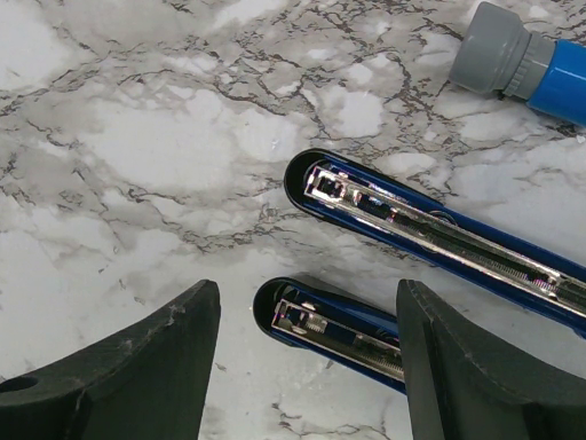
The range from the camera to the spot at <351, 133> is 227 mm.
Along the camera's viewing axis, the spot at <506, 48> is 180 mm out.
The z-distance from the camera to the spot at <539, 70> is 180 mm.
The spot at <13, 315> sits 280 mm from the camera.
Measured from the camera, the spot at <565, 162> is 203 mm away.
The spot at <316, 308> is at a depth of 205 mm.
